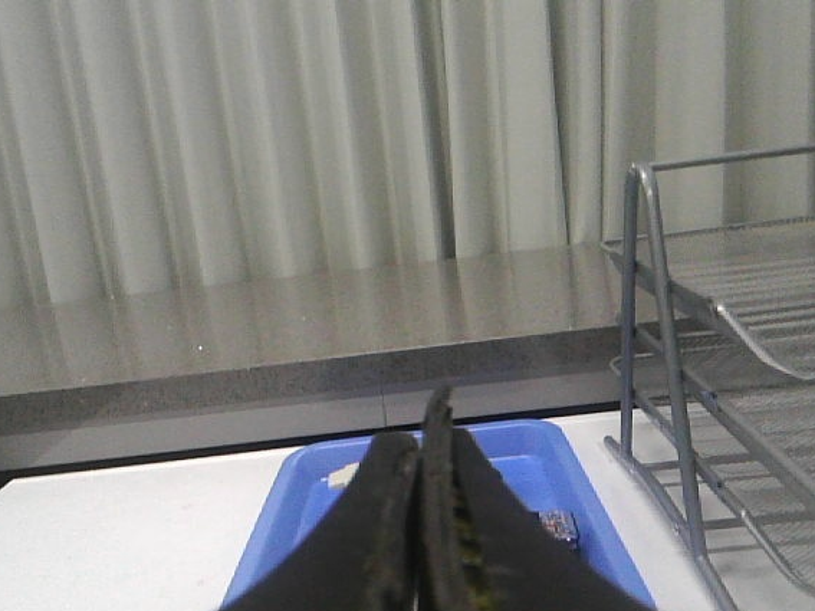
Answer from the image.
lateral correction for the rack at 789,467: right
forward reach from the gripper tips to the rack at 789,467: 8 in
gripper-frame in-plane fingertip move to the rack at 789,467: right by 7 in / down by 5 in
